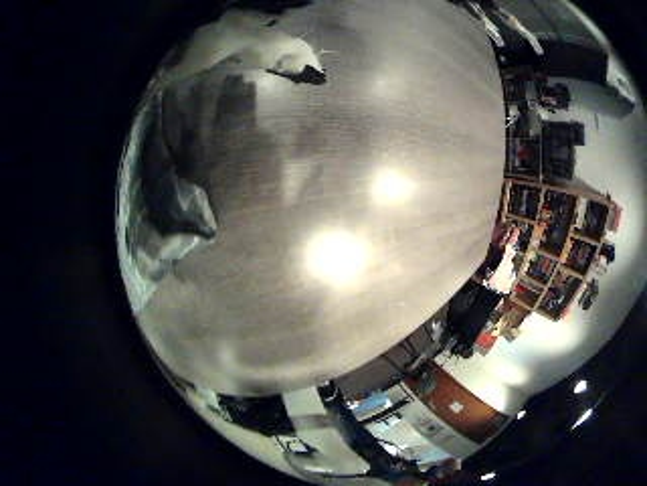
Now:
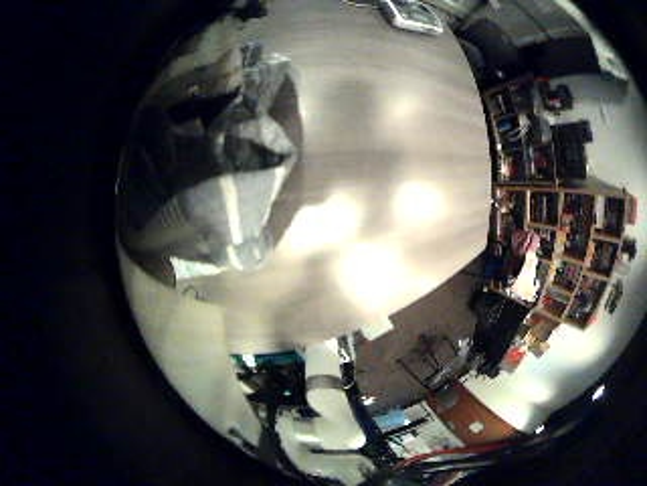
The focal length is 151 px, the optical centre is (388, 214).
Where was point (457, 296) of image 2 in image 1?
hidden
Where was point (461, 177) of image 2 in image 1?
[481, 174]
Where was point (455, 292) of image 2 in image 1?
hidden
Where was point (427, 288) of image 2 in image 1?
[420, 322]
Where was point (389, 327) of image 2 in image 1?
hidden
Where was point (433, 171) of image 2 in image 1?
[452, 163]
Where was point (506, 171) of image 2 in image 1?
hidden
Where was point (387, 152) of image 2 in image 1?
[376, 117]
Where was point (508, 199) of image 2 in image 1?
hidden
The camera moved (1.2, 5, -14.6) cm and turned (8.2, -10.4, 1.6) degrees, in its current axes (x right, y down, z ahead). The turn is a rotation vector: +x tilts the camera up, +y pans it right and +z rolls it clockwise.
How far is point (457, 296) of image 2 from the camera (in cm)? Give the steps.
Match in image 1: hidden, so can't triangulate
Depth by eye ≈ 154.2 cm
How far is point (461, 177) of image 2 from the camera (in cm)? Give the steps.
Match in image 1: (481, 174)
Lens distortion: too large to triangulate
Depth by eye ≈ 34.4 cm
